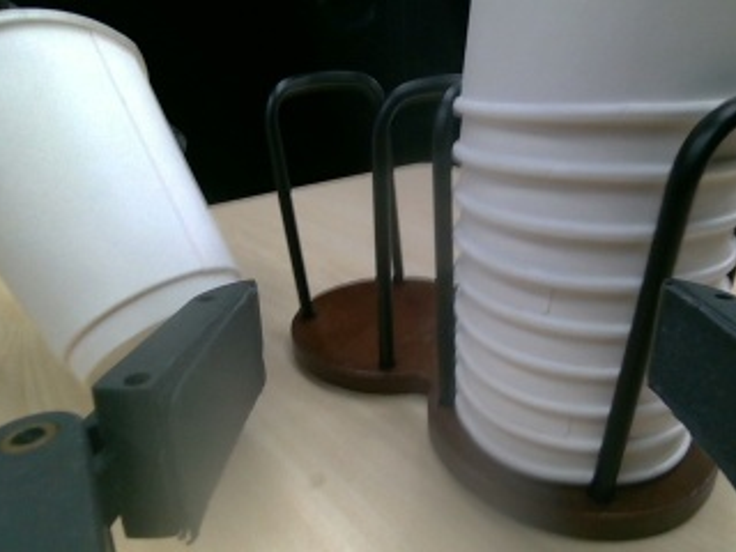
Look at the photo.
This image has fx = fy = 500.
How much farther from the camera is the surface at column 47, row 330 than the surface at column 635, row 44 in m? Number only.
0.061

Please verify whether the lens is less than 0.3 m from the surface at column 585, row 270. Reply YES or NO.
YES

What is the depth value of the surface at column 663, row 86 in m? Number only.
0.107

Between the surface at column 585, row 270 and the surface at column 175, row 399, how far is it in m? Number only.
0.101

